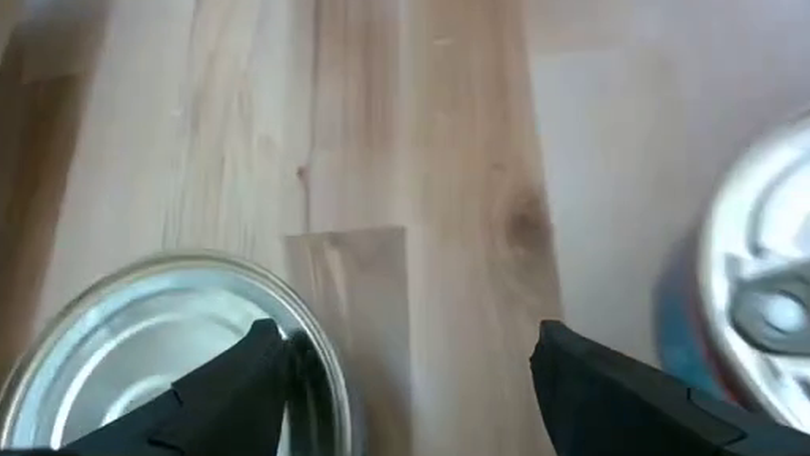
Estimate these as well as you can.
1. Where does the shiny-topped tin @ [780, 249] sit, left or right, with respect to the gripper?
right
